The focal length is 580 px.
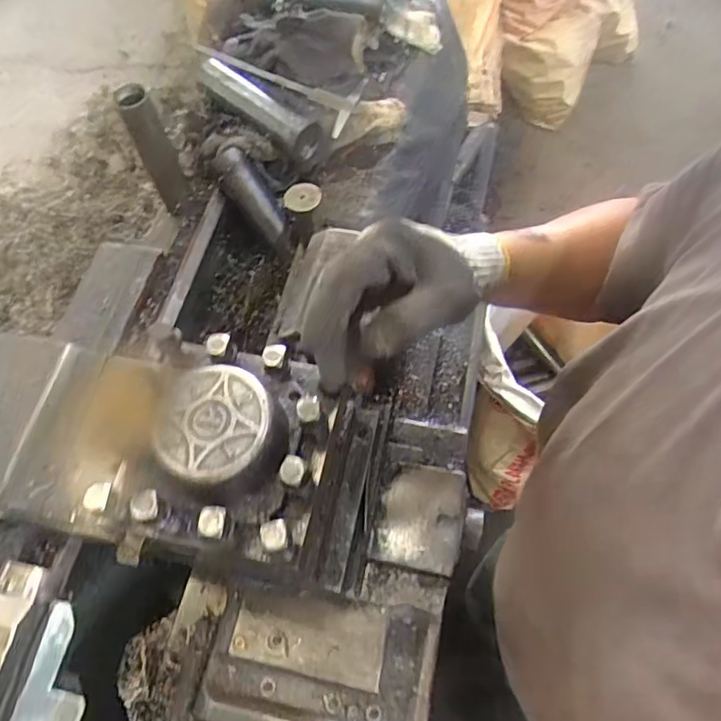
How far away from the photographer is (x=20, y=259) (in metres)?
1.600

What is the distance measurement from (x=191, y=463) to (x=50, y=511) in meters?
0.265

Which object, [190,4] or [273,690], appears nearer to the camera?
[273,690]

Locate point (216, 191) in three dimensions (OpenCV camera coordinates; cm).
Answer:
(-19.5, -22.8, 78.0)

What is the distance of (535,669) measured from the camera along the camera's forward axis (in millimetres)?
383

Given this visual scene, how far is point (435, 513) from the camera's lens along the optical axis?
0.552 m

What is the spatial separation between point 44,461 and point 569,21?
1868 millimetres

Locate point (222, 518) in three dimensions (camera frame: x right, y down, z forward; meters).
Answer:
(-0.087, 0.099, 0.364)

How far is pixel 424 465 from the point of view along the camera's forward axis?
22.84 inches

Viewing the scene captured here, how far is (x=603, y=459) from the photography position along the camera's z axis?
0.322 metres

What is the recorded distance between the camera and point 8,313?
157.4 centimetres

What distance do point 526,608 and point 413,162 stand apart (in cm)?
64.6

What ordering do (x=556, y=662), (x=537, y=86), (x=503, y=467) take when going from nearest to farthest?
(x=556, y=662) → (x=503, y=467) → (x=537, y=86)

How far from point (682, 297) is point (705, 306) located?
2.1 cm

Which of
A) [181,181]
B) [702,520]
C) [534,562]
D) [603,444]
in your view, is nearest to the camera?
[702,520]

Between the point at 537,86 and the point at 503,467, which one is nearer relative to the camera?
the point at 503,467

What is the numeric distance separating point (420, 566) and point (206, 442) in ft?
0.836

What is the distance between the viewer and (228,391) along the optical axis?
0.399m

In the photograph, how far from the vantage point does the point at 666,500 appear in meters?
0.270

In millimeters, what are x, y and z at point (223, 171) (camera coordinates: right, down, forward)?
(-183, -253, 771)

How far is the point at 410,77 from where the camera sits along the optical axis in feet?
2.872

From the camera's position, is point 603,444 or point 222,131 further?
point 222,131

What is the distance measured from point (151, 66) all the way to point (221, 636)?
7.883 ft
